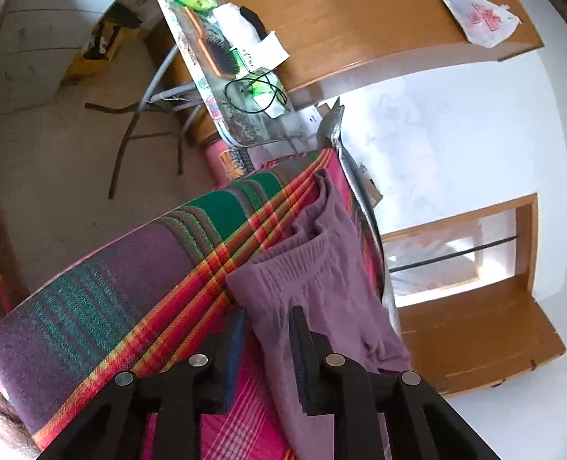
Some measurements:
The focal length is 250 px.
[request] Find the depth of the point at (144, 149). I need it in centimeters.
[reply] 87.0 cm
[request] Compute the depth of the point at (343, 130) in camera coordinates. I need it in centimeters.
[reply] 143.3 cm
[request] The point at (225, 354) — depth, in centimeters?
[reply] 8.2 cm
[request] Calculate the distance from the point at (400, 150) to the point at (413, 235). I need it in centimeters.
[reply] 56.9 cm
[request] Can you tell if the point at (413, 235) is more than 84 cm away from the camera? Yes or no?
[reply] yes
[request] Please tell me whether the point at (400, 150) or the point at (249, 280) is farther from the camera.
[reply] the point at (400, 150)
